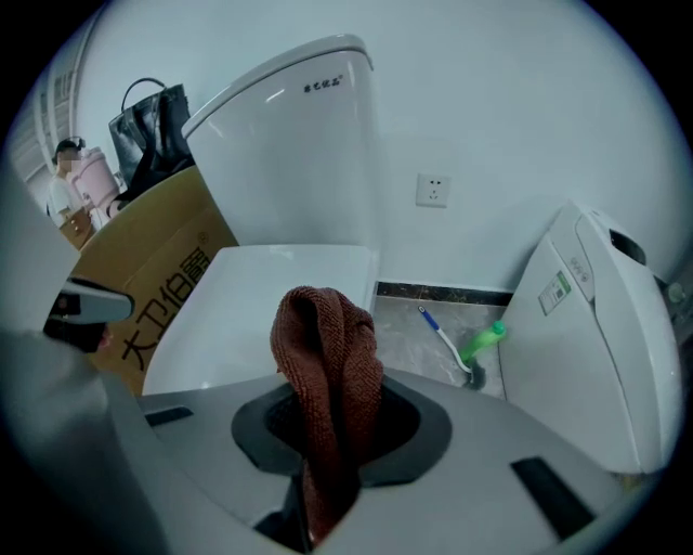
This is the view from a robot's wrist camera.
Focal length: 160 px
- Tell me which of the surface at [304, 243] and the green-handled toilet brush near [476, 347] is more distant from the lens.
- The green-handled toilet brush near [476, 347].
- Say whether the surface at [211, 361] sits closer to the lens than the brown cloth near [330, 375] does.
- No.
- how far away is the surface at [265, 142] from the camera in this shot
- ~7.2 in.
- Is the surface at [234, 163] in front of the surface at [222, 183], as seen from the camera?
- Yes.
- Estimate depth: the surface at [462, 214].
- ~14.9 in.
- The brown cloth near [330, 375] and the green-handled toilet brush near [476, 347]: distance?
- ~20.4 in.
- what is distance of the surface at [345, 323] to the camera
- ~3.5 in.
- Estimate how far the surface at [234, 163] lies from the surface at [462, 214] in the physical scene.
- ~21.3 in.
